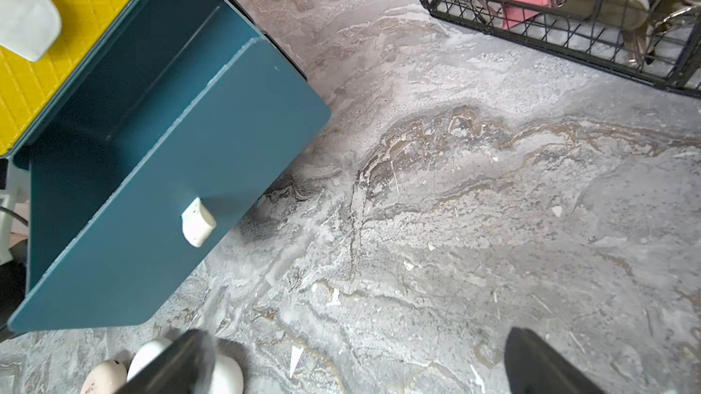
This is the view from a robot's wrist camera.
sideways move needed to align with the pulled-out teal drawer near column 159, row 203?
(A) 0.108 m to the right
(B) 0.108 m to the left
(B)
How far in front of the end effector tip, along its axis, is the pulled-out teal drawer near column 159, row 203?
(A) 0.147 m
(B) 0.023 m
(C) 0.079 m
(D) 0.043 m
(C)
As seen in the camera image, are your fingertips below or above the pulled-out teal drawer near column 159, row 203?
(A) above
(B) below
(B)
